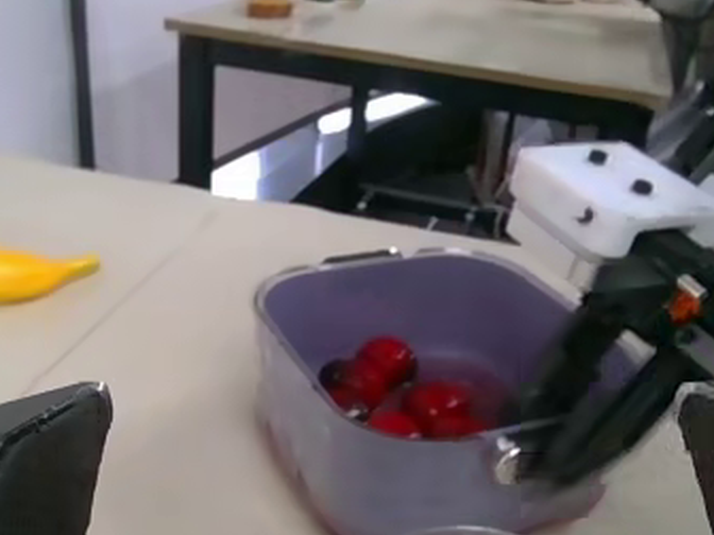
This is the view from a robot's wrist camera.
Need depth of the surface at (x=402, y=359) from the camera. Use cm. A rough figure will do. Reply in plain English.
=> The surface at (x=402, y=359) sits about 43 cm away.
What's the distance from my viewpoint to the purple colander near (x=423, y=395) (cm)? A rough figure will do. Reply in plain English.
=> I'd estimate 40 cm.
How far does the surface at (x=664, y=253) lie from the point of view of this shot (cm)? A rough figure will do. Reply in plain English.
=> 24 cm or so.
From the camera's point of view, which is nearer: the surface at (x=224, y=213) or the surface at (x=574, y=181)? Reply in plain English.
=> The surface at (x=574, y=181), it seems.
